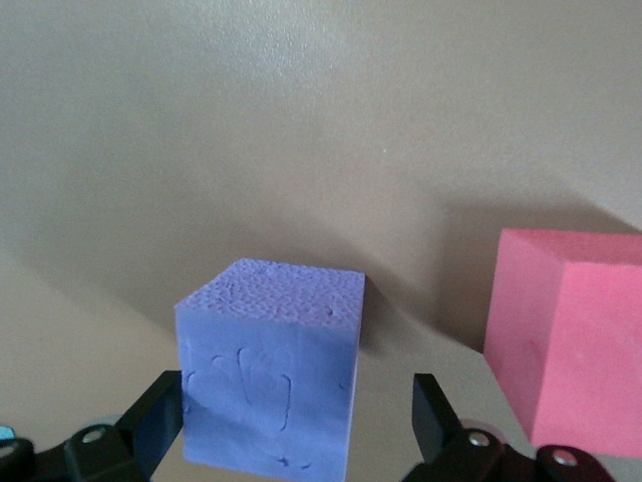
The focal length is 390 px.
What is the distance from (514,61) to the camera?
15.2 centimetres

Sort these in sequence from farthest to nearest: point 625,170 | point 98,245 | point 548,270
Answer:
point 98,245
point 625,170
point 548,270

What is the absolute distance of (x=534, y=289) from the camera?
0.421 feet

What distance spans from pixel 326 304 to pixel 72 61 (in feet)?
0.531

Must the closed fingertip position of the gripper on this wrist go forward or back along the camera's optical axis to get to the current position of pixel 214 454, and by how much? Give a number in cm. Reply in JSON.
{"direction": "back", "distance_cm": 3.0}

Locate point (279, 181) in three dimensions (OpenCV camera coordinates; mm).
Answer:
(-20, -29, 174)

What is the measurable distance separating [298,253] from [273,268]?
14mm

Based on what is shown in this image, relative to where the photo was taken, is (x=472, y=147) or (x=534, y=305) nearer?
(x=534, y=305)

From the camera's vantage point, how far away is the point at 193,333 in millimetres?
125

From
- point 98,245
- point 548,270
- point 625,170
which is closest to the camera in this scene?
point 548,270

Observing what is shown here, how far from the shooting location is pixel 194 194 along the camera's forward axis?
0.594 ft

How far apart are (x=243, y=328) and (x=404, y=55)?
0.406 ft

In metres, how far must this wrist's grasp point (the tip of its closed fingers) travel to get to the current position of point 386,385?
0.047

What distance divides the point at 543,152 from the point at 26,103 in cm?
23.5

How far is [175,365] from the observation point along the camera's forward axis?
0.659 feet

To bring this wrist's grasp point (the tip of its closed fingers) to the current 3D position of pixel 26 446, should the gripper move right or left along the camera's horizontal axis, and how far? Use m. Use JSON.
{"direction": "left", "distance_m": 0.065}

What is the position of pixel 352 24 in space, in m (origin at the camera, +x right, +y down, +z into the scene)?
(0.012, -0.090, 0.158)

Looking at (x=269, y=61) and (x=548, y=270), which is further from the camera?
(x=269, y=61)

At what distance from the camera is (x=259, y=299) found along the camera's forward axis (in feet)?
0.446

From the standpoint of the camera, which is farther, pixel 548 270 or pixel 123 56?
pixel 123 56

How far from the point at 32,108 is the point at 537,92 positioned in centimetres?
22.6

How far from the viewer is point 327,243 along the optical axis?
0.580 feet

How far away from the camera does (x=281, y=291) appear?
14.5 centimetres

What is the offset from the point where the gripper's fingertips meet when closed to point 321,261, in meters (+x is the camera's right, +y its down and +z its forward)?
(0.009, -0.055, 0.015)

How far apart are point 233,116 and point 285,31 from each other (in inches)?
1.64

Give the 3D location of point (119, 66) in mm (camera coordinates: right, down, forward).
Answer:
(-92, -81, 174)

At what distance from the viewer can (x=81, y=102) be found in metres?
0.180
